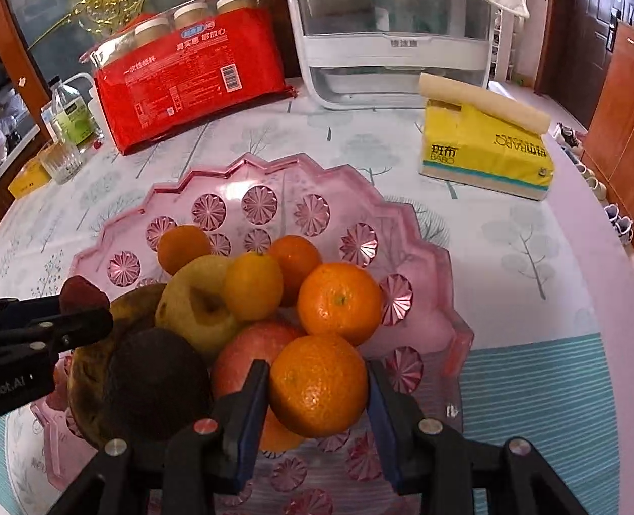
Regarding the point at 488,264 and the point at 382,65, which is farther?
the point at 382,65

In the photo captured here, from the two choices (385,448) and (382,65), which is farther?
(382,65)

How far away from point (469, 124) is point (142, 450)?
1.041 ft

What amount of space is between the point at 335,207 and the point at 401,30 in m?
0.260

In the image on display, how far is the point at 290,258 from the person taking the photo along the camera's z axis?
0.582 ft

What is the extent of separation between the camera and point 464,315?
19.9cm

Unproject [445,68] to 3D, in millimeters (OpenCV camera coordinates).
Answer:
(158, -240, 306)

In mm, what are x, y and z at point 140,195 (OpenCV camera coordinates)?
(-225, -84, 344)

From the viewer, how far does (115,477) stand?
0.047 meters

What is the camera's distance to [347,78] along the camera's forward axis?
13.58 inches

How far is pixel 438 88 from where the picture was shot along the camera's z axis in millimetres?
249

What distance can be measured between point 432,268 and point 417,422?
0.092 meters

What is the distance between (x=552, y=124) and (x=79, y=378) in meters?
2.700

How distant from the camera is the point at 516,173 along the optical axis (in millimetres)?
241

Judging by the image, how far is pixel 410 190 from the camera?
0.917 feet

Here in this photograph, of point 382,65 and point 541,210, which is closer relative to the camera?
point 541,210

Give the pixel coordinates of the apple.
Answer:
[245,354]

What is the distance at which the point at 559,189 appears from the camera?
10.39 inches

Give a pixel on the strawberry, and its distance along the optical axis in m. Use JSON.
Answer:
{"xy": [81, 291], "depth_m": 0.137}

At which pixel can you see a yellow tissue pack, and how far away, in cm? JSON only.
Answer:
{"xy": [487, 155], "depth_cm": 24.1}
